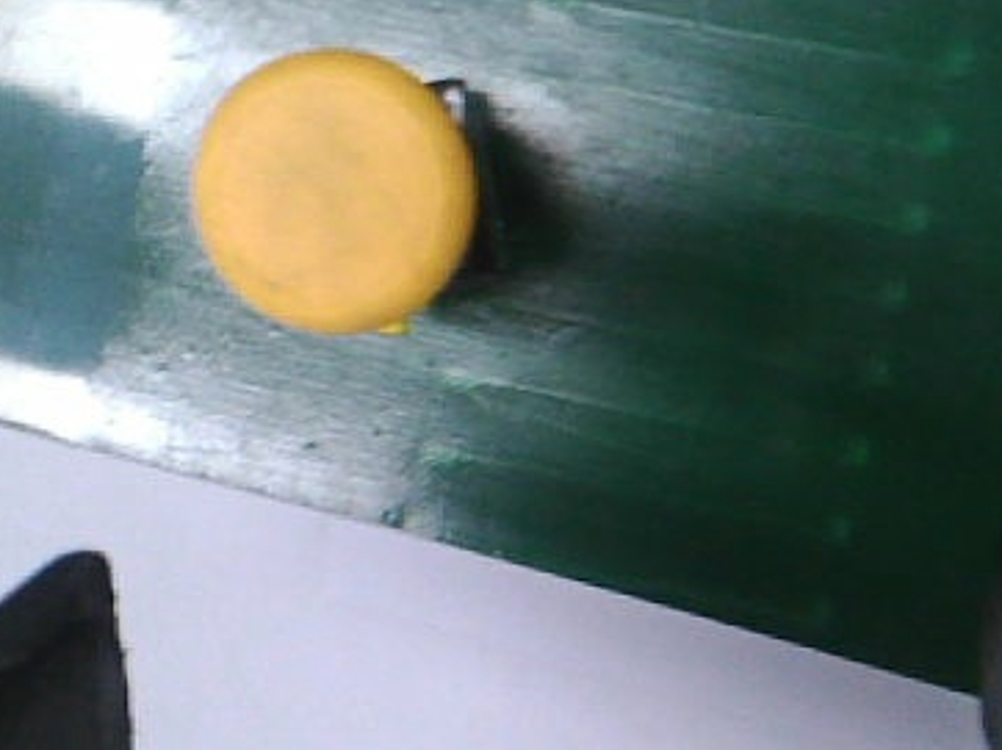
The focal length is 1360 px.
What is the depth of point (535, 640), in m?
0.33
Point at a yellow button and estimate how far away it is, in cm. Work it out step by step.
Pixel: (341, 192)
Endpoints: (347, 51), (347, 333)
Apparent span = 333 - 51 = 282 px
Physical span ≈ 3.7 cm
Depth = focal length · physical span / apparent span = 1360 · 3.7 / 282 = 17.8 cm
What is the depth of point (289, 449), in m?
0.26
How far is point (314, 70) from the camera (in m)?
0.18
